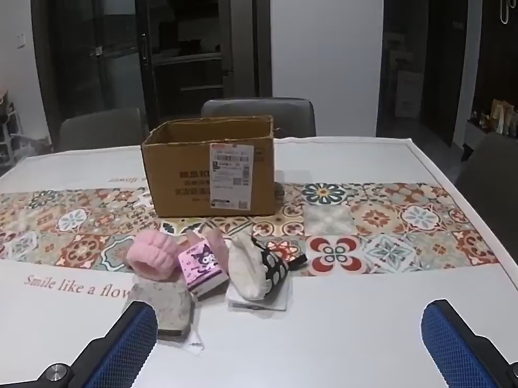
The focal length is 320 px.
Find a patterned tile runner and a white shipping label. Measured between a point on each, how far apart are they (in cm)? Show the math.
Patterned tile runner: pixel (349, 227), depth ≈ 56.0 cm
White shipping label: pixel (230, 161), depth ≈ 52.7 cm
Difference across the image ≈ 23.2 cm
Depth difference = 56.0 - 52.7 = 3.3 cm
Total distance = √(difference across the image² + depth difference²) = √(23.2² + 3.3²) = 23.4 cm
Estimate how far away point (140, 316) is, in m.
0.097
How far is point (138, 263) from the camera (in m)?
0.426
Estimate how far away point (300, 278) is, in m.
0.455
